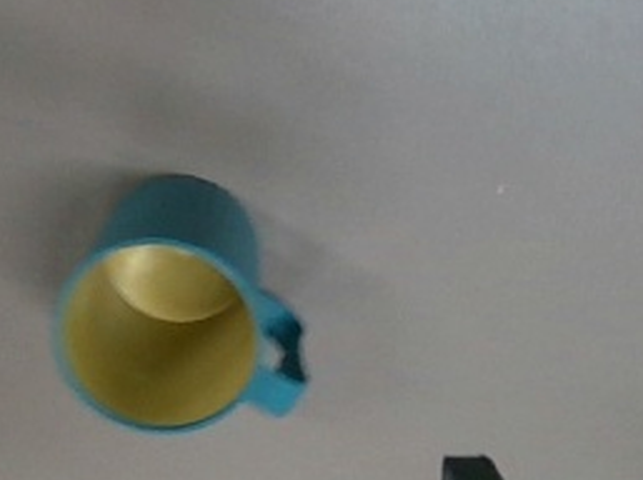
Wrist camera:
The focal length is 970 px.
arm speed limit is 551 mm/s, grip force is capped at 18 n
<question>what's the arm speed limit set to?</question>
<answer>551 mm/s</answer>
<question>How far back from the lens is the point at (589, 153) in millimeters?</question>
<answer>455 mm</answer>
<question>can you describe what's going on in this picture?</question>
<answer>a blue mug with a yellowish inside sits on a plain grey surface, toward the left of the view. its handle points to the right and its open end is facing the camera. a small dark piece pokes in at the bottom edge, and the rest of the surface is mostly empty.</answer>
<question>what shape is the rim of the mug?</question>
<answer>it's round, pretty much a circle.</answer>
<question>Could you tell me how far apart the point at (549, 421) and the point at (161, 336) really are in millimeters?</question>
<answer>194 mm</answer>
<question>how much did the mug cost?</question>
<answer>can't tell from the photo</answer>
